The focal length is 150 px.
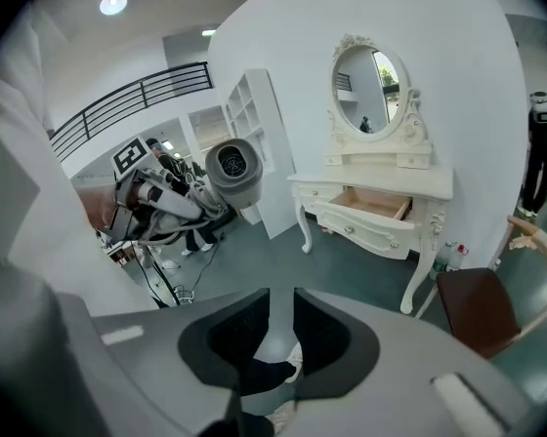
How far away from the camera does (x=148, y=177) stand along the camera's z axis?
0.602 feet

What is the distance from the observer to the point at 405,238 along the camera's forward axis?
0.324 metres

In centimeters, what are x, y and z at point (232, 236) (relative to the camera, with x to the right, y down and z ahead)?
(-61.2, 27.0, 218.6)

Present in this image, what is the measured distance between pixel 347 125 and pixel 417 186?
71.4cm

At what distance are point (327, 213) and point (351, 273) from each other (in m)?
0.734

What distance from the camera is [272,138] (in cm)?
149.5

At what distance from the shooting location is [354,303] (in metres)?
0.073

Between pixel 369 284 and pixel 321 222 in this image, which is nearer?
pixel 321 222

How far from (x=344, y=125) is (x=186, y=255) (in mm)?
2552

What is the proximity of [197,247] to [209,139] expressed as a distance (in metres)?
3.710

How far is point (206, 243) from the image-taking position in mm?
2145

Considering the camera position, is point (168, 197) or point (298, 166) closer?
point (168, 197)

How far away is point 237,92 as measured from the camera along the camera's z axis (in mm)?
1545

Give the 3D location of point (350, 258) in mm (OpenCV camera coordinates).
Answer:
(664, 345, 1162)

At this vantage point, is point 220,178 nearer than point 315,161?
Yes

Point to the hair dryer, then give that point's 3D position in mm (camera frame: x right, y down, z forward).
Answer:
[232, 171], at (-49, -57, 171)

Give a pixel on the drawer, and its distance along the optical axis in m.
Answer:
[374,205], 0.643 m

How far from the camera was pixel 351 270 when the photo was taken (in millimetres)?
1047

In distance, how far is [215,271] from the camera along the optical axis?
157.3 cm
